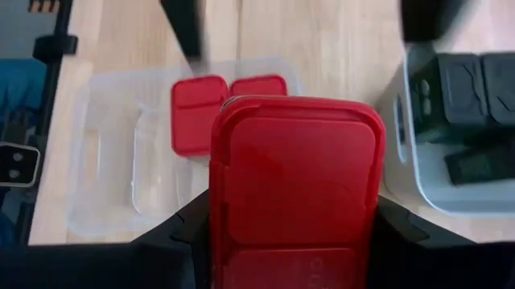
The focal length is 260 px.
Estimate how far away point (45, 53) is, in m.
0.33
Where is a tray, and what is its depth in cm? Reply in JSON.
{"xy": [113, 160], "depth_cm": 30.0}
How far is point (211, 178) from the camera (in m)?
0.07
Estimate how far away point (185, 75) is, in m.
0.31
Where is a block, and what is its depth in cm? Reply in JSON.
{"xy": [294, 177], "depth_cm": 6.9}
